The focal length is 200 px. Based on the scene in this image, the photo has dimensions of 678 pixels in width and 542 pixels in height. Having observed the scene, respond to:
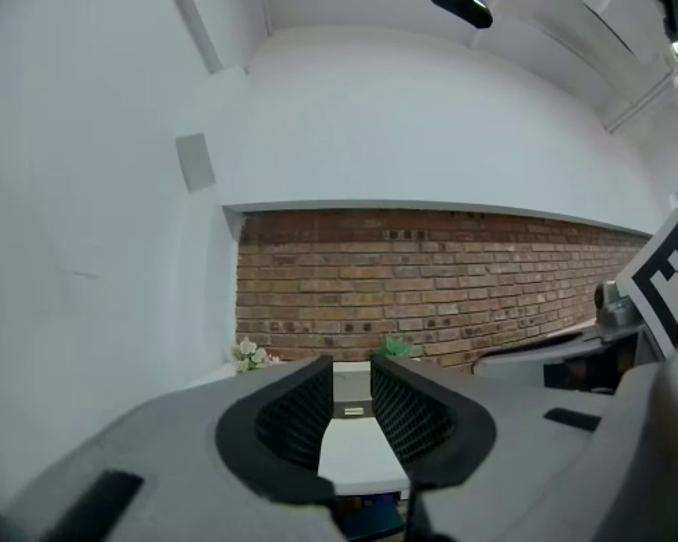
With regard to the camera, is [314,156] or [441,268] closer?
[314,156]

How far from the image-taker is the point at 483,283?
863mm

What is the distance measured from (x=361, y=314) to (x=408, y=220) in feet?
1.612

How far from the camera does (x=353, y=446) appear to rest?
1.050ft

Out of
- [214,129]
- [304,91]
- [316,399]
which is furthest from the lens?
[304,91]

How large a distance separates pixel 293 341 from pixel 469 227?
39.69 inches

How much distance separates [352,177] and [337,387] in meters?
0.746

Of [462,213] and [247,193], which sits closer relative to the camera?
[247,193]

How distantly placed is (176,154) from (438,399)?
1.026 metres

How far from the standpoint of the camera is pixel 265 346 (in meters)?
0.844

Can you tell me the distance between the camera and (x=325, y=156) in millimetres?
791

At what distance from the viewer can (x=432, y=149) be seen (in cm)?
79.0

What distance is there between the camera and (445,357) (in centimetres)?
82.1

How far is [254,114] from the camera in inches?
32.63

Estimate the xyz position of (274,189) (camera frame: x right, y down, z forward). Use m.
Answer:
(-0.269, -0.332, 0.780)

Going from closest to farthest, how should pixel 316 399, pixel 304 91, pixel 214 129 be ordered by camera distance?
1. pixel 316 399
2. pixel 214 129
3. pixel 304 91

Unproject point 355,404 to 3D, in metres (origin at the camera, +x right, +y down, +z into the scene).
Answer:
(0.033, 0.303, 0.415)

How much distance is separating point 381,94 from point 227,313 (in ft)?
4.346

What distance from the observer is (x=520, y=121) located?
2.724 ft

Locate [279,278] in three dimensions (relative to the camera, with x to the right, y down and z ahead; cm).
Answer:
(-26.2, 3.4, 88.5)

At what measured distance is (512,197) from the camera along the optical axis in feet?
2.500

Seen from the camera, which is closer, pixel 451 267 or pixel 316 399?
pixel 316 399

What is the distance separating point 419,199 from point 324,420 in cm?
83.8
